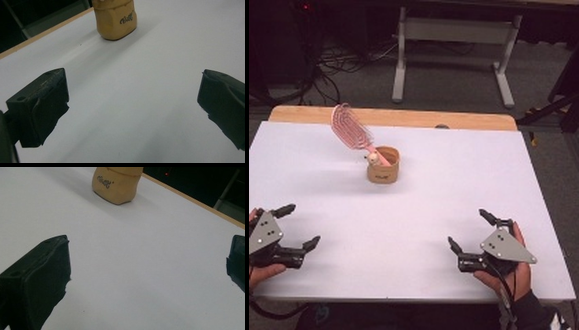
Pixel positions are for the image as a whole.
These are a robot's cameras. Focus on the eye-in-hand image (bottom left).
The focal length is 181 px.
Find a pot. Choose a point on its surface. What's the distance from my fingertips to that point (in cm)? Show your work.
Where the fingertips would meet: at (147, 241), depth ≈ 11.2 cm
Pot: at (117, 177), depth ≈ 29.9 cm
Forward = object depth − fingertip depth = 29.9 − 11.2 = 18.7 cm
Right of the fingertips ≈ -3.6 cm
Down from the fingertips ≈ -9.5 cm
Distance = √(forward² + right² + down²) = √(18.7² + (-3.6)² + (-9.5)²) = 21.3 cm
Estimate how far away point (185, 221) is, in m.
0.351
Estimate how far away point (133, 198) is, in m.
0.353
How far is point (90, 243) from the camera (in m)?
0.224
